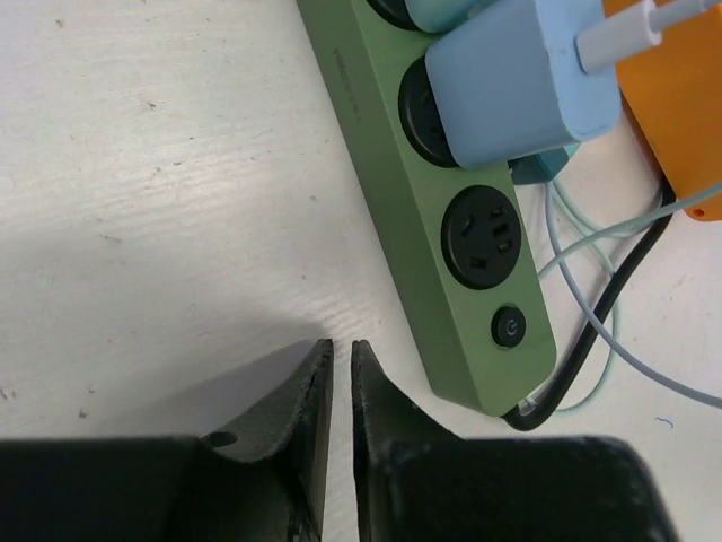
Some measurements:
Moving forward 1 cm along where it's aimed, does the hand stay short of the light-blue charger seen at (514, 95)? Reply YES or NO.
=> YES.
